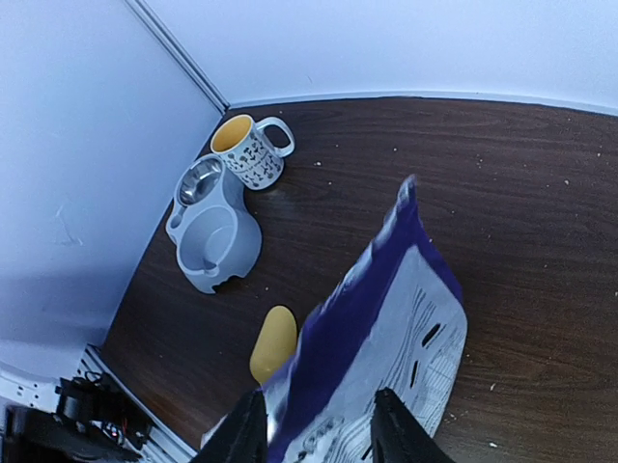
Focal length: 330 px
Q1. If I'm looking through this camera, how far away is point (266, 32)? Round it. Tell me briefly.
A1. 59 cm from the camera.

Q2. How much is the distance from point (564, 24) to point (266, 32)? Round it. Tell me briefly.
A2. Roughly 55 cm.

Q3. What's the distance from my viewpoint to point (564, 24)? Round it. Tell me briefly.
A3. About 32 cm.

Q4. How much deeper does point (429, 231) sit in the image than point (260, 412)? Round it. Tell me briefly.
A4. Roughly 35 cm farther from the camera.

Q5. So is point (484, 225) further from the camera than 68 cm, would you say?
A5. No.

Q6. What's the as-the-crow-flies distance from point (429, 231) to point (75, 168)? Round it. Tell me briefly.
A6. I'd say 68 cm.

Q7. Would point (55, 287) be more than 40 cm from the camera in this shot?
A7. Yes.

